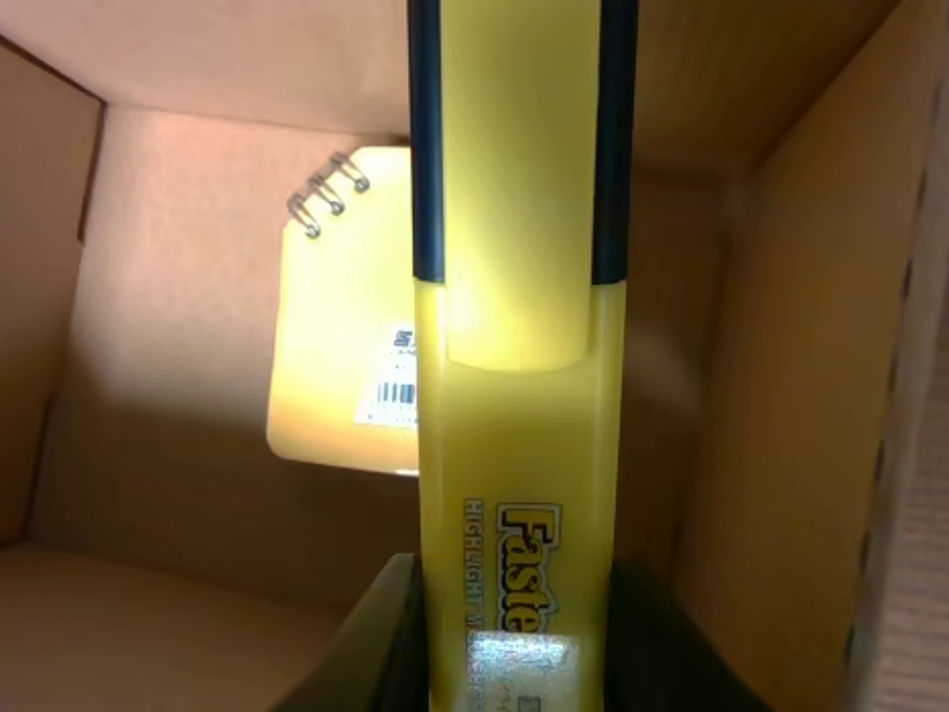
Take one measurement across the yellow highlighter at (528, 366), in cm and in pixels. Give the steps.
Real size ≈ 2.2 cm
Edges: (417, 366), (620, 366)
Apparent size = 620 − 417 = 203 px
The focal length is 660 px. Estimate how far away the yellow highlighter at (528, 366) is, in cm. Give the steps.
Depth = focal length × real size ÷ apparent size = 660 × 2.2 ÷ 203 = 7.2 cm
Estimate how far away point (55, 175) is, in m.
0.176
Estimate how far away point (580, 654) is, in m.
0.078
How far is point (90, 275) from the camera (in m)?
0.190
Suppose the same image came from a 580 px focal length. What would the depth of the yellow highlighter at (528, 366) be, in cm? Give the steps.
Depth = focal length × real size ÷ apparent size = 580 × 2.2 ÷ 203 = 6.3 cm
